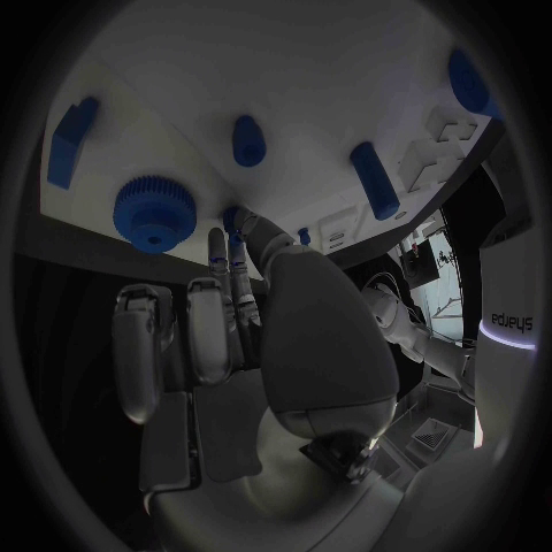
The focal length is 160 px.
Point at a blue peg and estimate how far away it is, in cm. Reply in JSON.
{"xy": [248, 138], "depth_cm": 4.6}
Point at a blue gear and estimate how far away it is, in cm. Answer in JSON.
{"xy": [153, 212], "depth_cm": 7.4}
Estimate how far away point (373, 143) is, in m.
0.067
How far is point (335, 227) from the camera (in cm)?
18.5
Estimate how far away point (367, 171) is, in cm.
6.9
